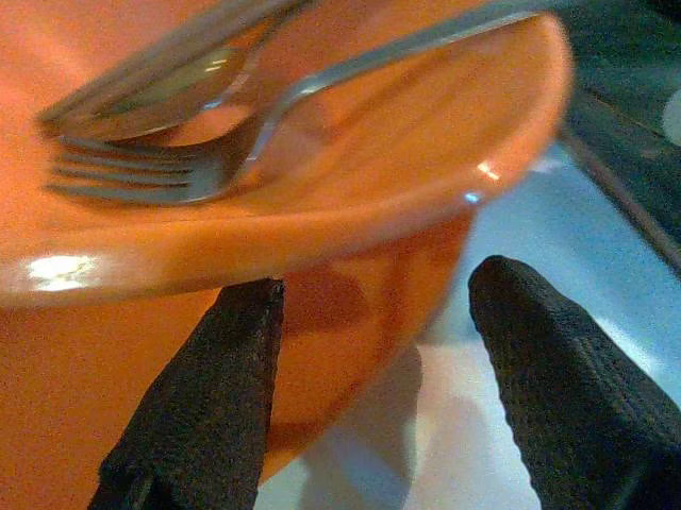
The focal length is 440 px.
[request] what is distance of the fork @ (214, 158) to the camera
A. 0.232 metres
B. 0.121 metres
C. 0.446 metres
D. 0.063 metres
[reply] B
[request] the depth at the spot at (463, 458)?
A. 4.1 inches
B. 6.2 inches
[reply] A
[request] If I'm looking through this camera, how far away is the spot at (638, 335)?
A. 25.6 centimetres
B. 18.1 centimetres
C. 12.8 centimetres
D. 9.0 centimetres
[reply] C
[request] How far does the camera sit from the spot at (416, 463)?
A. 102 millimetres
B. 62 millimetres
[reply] A
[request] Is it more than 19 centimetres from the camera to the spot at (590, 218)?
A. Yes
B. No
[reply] B
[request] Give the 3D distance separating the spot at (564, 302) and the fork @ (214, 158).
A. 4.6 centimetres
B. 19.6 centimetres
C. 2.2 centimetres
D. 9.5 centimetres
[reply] D
